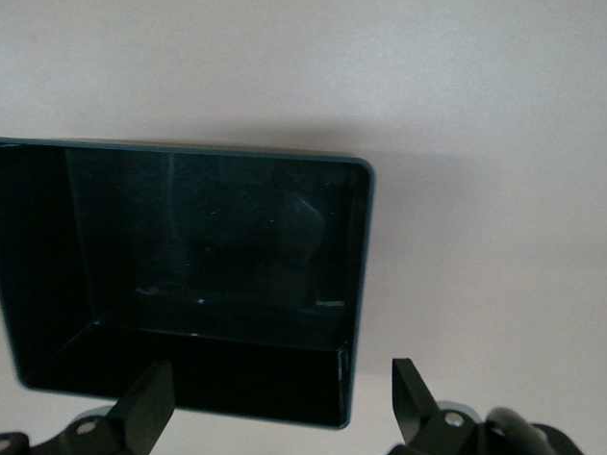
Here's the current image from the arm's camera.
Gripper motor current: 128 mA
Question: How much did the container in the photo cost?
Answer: The photo can't show what it cost, so I can't tell.

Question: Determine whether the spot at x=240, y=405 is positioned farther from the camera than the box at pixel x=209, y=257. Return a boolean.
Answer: false

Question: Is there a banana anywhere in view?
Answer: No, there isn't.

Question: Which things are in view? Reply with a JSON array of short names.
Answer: ["black open box", "pale surface", "left gripper finger", "right gripper finger"]

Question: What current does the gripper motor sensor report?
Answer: The gripper motor current reads 128 mA.

